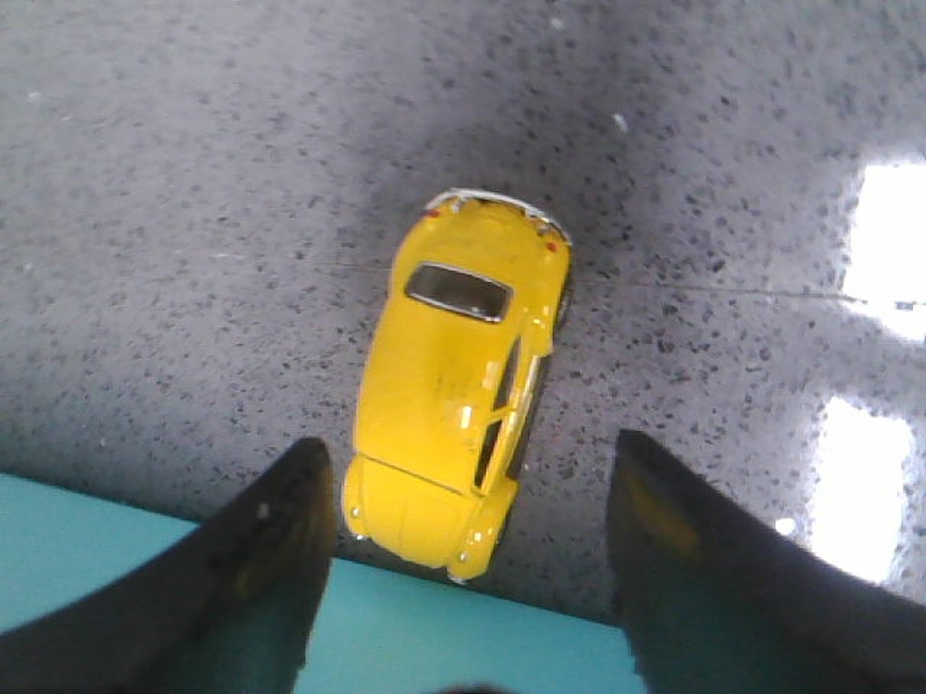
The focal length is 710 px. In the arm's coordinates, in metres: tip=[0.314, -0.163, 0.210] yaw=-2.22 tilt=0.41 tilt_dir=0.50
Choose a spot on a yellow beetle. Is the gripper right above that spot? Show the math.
Yellow beetle: at (478, 302)
Where the gripper would land: (576, 380)
Error right in the picture ≈ -0.019 m
Error up in the picture ≈ 0.025 m
Picture right, in the arm's axes = (cos(yaw), sin(yaw)) = (cos(-2.22), sin(-2.22)) = (-0.605, -0.797)
Picture up, in the arm's axes = (-sin(yaw), cos(yaw)) = (0.797, -0.605)
Move = error right × picture right + error up × picture up = -0.019 × (-0.605, -0.797) + 0.025 × (0.797, -0.605) = (0.031, 0.000) m
Target = tip + move = (0.314, -0.163) + (0.031, 0.000) = (0.345, -0.163) m
Length of the move = √(0.031² + 0.000²) = 0.031 m
Lined up (within 0.02 m)? 0.031 ≥ 0.02, so no
